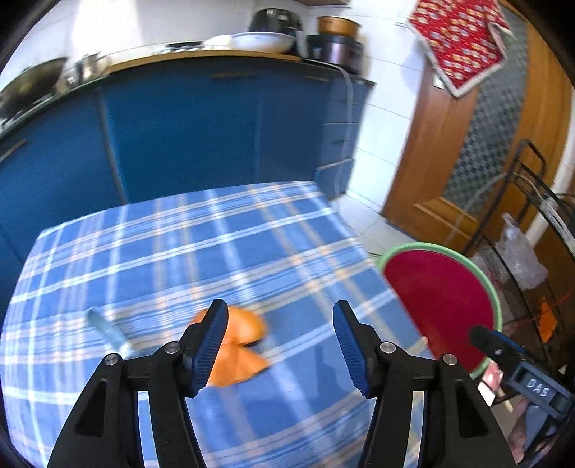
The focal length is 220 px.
**Question:** Compare the checked tablecloth @ 172,252 with the small bluish scrap @ 106,329: which one is closer to the camera?
**Answer:** Looks like the small bluish scrap.

**Question:** Does the surface at 195,249 appear closer to the camera than the orange wrapper @ 244,349 in this picture? (Y/N)
**Answer:** N.

**Question:** Say the depth of the surface at 392,103.
**Answer:** It's about 91.9cm away.

**Question:** What is the distance between the camera and the surface at 393,111?
**Answer:** 94.1cm.

**Question:** Identify whichever of the surface at 460,243 and the surface at 141,365 lies farther from the camera.
**Answer:** The surface at 460,243 is the more distant one.

